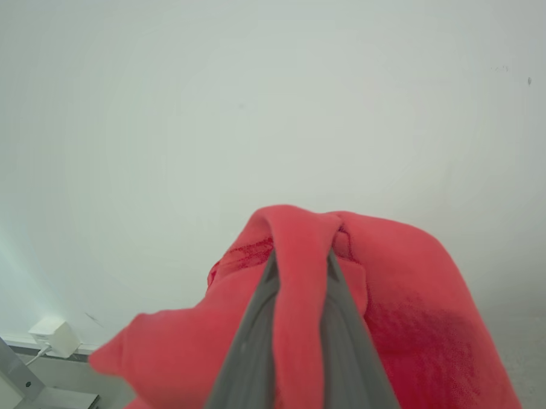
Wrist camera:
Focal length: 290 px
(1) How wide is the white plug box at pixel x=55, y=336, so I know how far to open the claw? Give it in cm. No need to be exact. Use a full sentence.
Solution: The white plug box at pixel x=55, y=336 is roughly 7 cm across.
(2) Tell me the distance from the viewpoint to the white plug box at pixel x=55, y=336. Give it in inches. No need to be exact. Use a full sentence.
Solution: The estimated depth of the white plug box at pixel x=55, y=336 from the camera is 28 in.
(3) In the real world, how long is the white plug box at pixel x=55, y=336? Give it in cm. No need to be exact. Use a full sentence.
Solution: The real-world length of the white plug box at pixel x=55, y=336 comes to approximately 12 cm.
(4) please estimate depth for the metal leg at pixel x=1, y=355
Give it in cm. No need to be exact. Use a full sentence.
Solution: Along the camera's viewing axis, the metal leg at pixel x=1, y=355 is 57 cm out.
